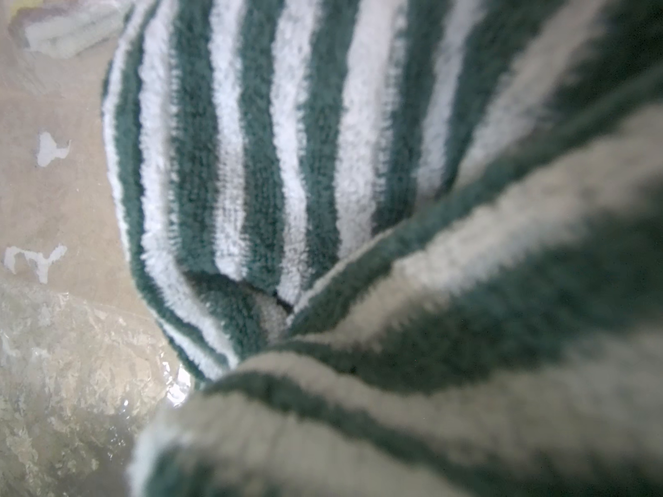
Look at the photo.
| distance from camera to pixel (235, 326) (mm) | 80 |
| distance from camera to pixel (46, 61) (mm) | 146 |
| distance from camera to pixel (227, 143) (mm) | 67 |
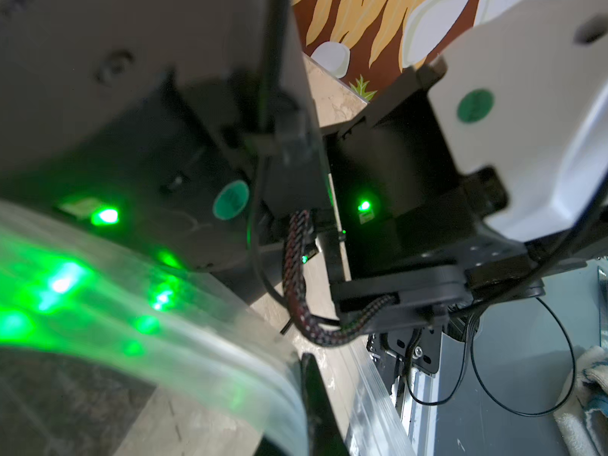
| distance from camera to pixel (487, 377) (mm) | 307 |
| distance from camera to pixel (492, 351) (mm) | 326 |
| distance from camera to pixel (357, 29) (mm) | 424 |
